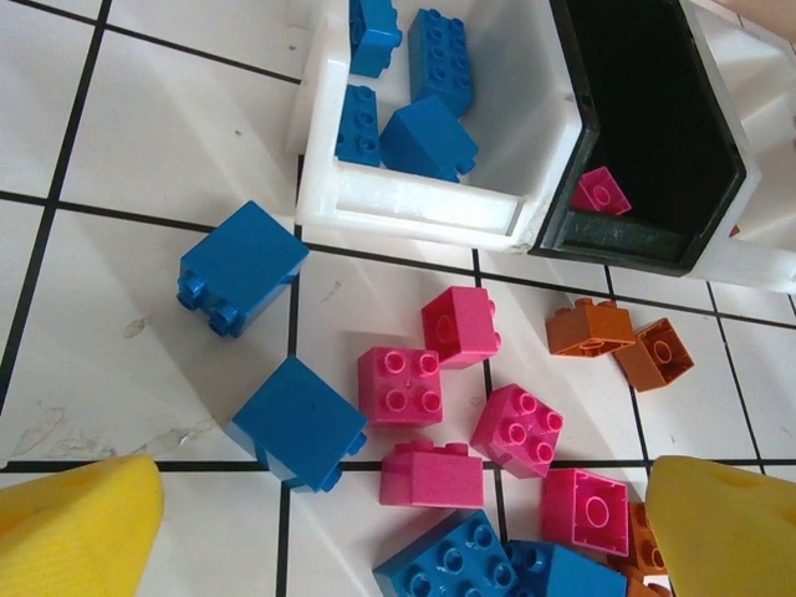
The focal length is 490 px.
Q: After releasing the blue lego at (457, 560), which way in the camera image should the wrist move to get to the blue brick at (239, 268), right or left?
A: left
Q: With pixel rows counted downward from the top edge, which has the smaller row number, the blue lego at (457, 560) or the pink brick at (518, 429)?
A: the pink brick
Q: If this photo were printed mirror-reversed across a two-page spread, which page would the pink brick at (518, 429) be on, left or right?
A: left
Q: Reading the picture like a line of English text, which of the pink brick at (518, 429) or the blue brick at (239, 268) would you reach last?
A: the pink brick
